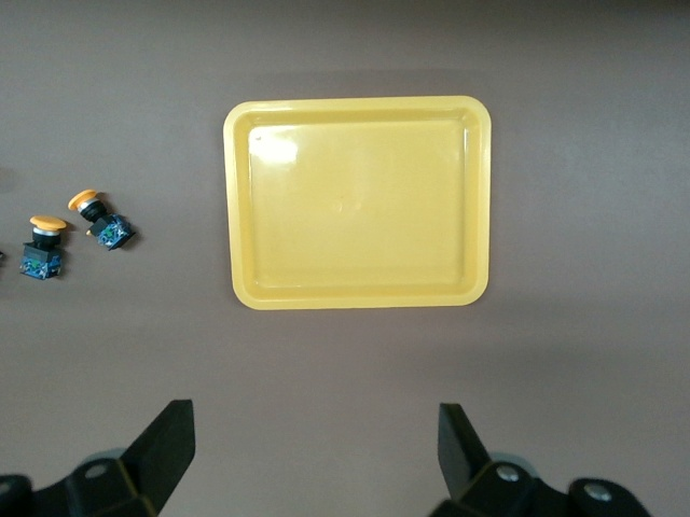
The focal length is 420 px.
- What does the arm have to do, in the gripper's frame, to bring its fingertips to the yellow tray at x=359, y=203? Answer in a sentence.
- Shift 3.0 centimeters to the right, 9.0 centimeters up and 40.6 centimeters forward.
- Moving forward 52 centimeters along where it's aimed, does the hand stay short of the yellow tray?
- no
